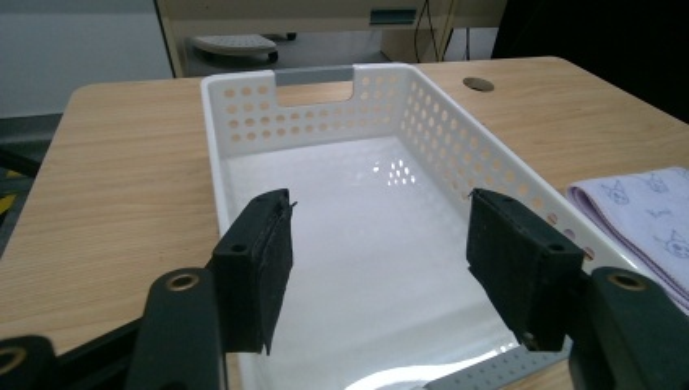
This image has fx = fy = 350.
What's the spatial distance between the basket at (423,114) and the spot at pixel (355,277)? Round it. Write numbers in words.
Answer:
Eighteen centimetres
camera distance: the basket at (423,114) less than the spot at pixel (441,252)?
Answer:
No
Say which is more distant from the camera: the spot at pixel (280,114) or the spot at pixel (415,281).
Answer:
The spot at pixel (280,114)
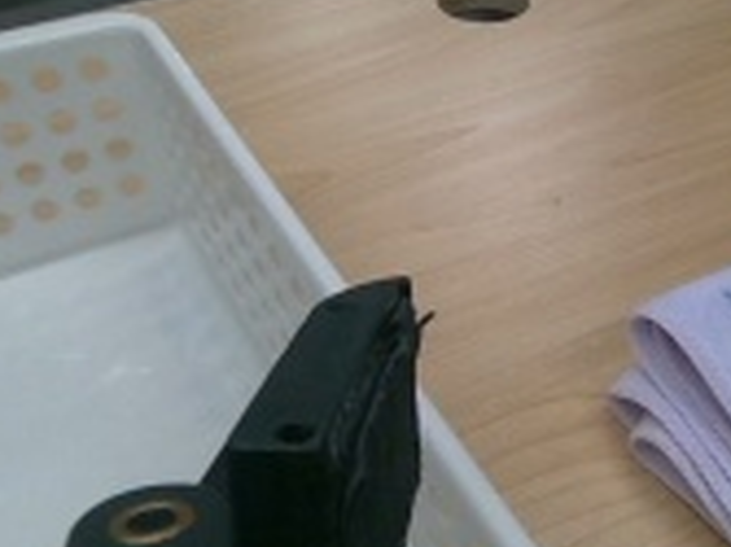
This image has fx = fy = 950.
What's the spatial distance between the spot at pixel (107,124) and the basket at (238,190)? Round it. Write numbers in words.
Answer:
Ten centimetres
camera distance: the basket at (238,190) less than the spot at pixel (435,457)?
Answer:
No
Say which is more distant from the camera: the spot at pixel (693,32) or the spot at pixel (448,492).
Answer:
The spot at pixel (693,32)
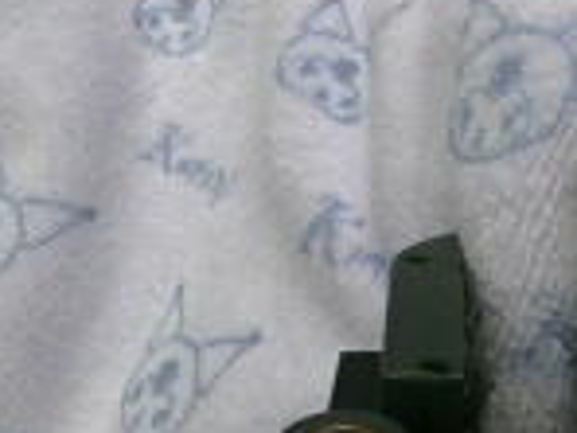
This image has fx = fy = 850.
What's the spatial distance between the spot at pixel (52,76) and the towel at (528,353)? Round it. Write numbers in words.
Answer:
Eleven centimetres
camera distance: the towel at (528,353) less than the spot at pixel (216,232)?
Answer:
Yes
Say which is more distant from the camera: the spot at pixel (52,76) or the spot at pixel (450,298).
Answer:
The spot at pixel (52,76)
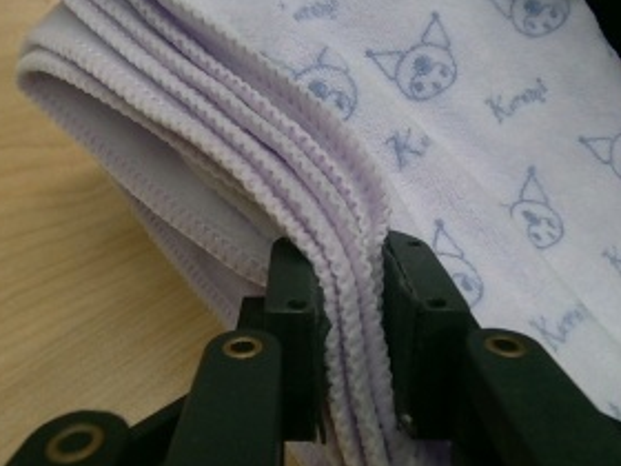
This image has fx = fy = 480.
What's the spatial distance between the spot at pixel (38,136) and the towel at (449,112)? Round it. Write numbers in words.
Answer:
Sixteen centimetres
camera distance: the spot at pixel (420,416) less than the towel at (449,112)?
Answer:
Yes
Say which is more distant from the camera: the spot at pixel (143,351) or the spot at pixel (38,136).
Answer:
The spot at pixel (38,136)
